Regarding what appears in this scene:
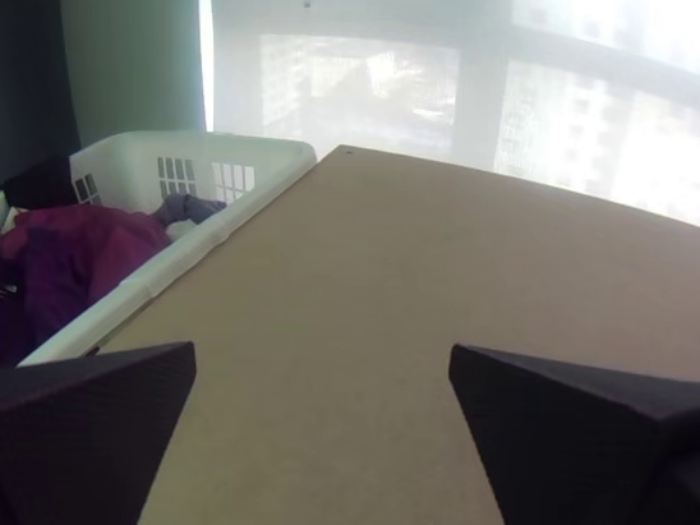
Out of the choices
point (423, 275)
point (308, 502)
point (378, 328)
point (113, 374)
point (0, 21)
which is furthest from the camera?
point (0, 21)

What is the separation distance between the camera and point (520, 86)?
2.189ft

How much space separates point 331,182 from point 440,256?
0.586 ft

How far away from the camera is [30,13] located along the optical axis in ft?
2.71

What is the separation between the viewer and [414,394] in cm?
25.3

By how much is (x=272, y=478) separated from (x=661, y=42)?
796 mm

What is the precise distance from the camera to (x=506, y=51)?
2.116 ft

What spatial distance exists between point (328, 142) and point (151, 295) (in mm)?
611

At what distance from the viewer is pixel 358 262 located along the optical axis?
36.6 cm

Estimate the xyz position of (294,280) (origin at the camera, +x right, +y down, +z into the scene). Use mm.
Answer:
(-43, 14, 341)

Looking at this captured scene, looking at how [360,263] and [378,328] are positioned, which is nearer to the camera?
[378,328]

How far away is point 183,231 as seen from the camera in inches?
22.65

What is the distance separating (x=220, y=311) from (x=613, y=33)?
71.3 cm

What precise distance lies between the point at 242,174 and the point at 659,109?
0.70m

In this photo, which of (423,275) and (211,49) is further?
(211,49)

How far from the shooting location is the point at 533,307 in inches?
12.64

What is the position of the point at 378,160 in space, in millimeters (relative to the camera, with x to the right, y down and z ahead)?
(38, -132, 560)

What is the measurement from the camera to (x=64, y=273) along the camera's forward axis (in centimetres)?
38.1

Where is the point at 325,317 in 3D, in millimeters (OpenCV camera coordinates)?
(-17, 38, 307)

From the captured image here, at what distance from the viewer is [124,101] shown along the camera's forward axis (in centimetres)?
100.5

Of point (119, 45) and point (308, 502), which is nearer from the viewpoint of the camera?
point (308, 502)

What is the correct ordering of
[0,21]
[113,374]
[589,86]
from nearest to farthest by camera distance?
[113,374]
[589,86]
[0,21]

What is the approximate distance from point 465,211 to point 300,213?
170 mm
